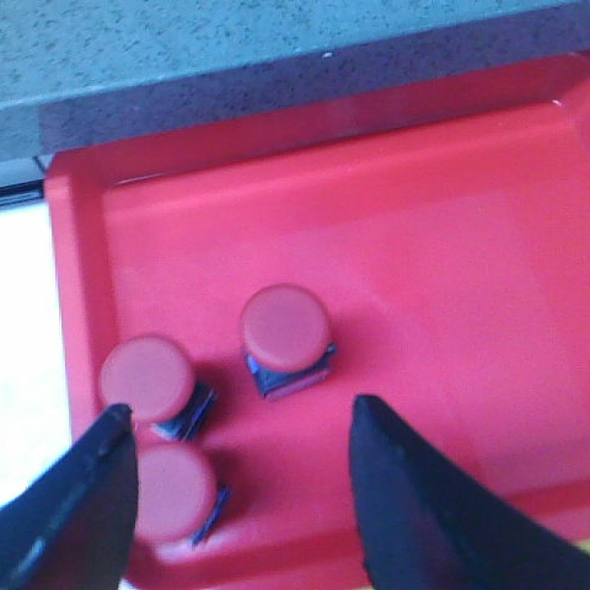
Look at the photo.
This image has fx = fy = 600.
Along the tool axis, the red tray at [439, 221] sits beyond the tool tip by 23.6 cm.
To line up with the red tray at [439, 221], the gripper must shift right.
